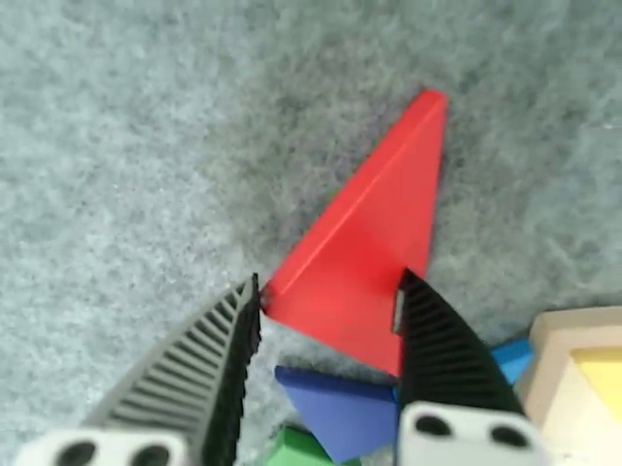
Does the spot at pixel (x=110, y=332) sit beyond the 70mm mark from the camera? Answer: yep
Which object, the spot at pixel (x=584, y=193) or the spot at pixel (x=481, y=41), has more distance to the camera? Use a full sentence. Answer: In terms of distance to the camera, between the spot at pixel (x=584, y=193) and the spot at pixel (x=481, y=41) the larger belongs to the spot at pixel (x=584, y=193).
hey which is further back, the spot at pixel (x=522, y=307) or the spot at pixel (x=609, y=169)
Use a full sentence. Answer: From the camera's viewpoint, the farther of the spot at pixel (x=522, y=307) and the spot at pixel (x=609, y=169) is the spot at pixel (x=522, y=307).
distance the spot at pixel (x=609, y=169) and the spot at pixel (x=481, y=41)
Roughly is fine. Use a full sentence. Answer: The distance of the spot at pixel (x=609, y=169) from the spot at pixel (x=481, y=41) is about 53mm.
